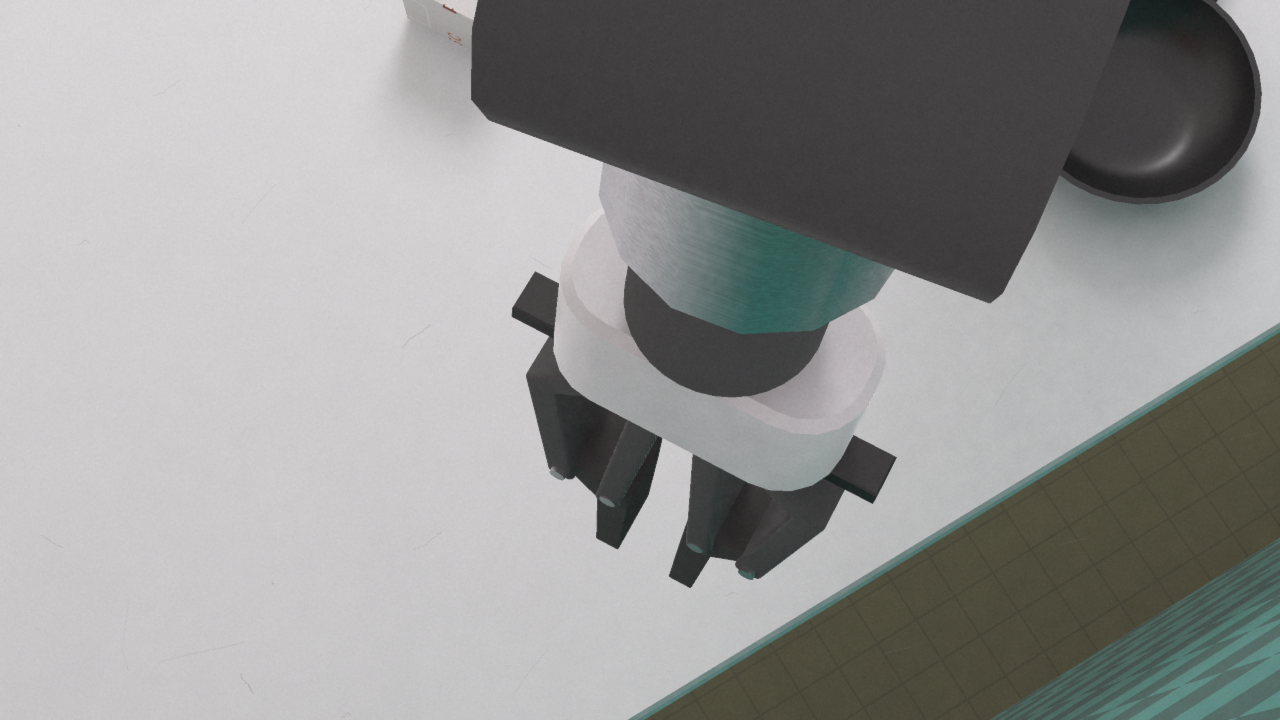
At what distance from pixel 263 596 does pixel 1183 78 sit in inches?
18.81

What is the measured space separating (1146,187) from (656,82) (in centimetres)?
63.6

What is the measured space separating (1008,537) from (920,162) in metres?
1.316

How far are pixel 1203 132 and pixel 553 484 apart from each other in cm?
33.7

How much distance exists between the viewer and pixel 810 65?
263 mm

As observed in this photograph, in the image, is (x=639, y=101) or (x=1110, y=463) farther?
(x=1110, y=463)

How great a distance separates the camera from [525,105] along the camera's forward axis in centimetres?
28.6

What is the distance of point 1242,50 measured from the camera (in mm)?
867

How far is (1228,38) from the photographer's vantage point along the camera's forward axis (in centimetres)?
87.2

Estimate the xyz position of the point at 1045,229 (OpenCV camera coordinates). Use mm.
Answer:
(184, -59, 874)

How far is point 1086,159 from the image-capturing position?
877 mm

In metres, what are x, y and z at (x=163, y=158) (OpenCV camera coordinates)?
(-0.219, -0.092, 0.882)

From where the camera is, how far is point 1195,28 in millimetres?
881

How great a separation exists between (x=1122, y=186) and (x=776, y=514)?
0.443 meters

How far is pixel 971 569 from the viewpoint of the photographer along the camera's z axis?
60.60 inches

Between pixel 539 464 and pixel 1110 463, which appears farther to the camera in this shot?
pixel 1110 463

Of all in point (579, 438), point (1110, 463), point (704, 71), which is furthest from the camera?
point (1110, 463)

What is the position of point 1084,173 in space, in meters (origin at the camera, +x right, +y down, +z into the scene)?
(0.201, -0.084, 0.869)

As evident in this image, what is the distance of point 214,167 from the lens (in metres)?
0.880

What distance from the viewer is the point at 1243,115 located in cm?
86.4

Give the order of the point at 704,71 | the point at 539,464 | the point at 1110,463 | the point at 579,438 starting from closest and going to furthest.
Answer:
the point at 704,71 → the point at 579,438 → the point at 539,464 → the point at 1110,463

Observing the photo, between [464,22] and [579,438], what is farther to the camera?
[464,22]

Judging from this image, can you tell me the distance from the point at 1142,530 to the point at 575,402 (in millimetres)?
1153
